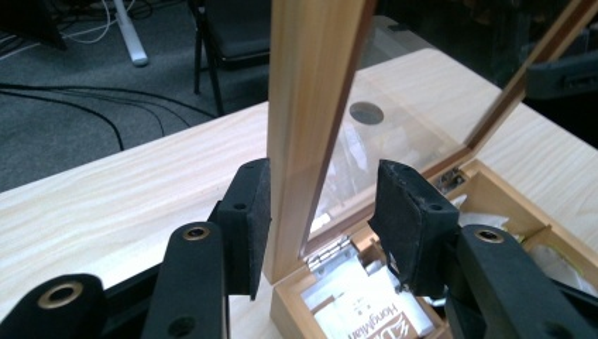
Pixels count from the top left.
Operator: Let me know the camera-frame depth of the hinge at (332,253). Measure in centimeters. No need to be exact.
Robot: Looks like 22 cm.
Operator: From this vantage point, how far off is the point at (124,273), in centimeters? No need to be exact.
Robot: The point at (124,273) sits about 27 cm away.
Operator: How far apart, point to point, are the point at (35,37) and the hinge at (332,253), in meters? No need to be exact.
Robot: Approximately 1.67 m.
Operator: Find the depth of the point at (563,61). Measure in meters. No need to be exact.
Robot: Somewhere near 0.19 m.
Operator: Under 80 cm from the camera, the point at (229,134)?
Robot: yes
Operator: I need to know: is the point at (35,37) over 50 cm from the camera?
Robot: yes
